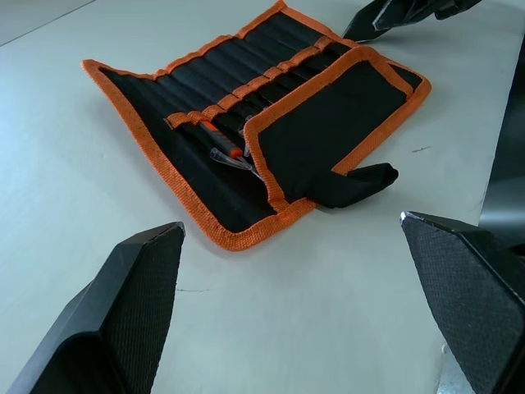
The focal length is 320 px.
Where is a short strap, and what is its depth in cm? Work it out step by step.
Pixel: (360, 180)
Opposite edges: (305, 194), (395, 180)
Size in the image = √((395 − 305)² + (194 − 180)²) = 91 px
Actual size ≈ 5.1 cm
Distance from the camera = focal length × actual size / size in the image = 320 × 5.1 / 91 = 17.9 cm
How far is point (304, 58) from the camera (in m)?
0.256
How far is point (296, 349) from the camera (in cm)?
14.2
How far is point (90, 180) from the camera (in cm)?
19.2
